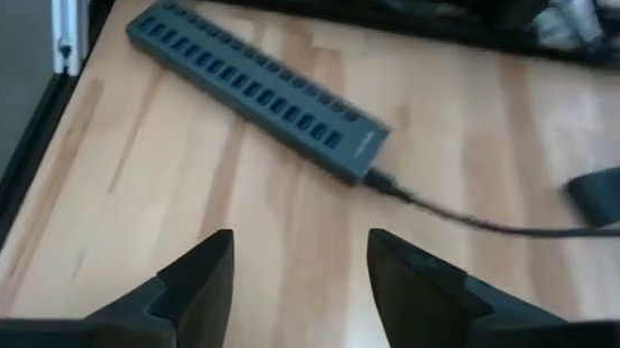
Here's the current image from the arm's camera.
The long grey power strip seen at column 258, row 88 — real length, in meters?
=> about 0.225 meters
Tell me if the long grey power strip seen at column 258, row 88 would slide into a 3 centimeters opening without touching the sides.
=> no
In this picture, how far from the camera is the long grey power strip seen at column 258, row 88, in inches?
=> about 11.2 inches
